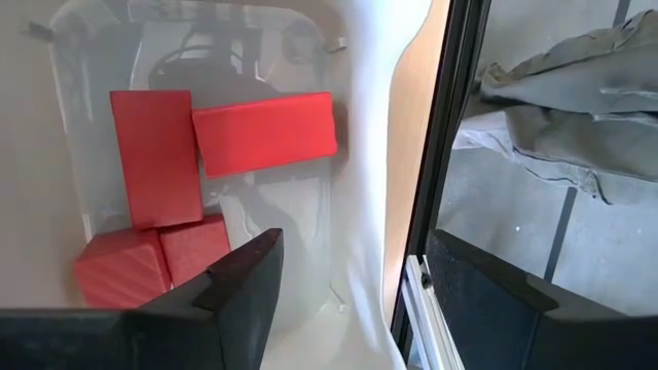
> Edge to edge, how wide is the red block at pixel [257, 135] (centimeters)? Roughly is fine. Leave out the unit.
3
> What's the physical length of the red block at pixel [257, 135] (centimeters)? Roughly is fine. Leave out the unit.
6
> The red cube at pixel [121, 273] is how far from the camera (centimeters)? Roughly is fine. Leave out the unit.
14
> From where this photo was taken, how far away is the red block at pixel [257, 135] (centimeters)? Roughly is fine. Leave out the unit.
15
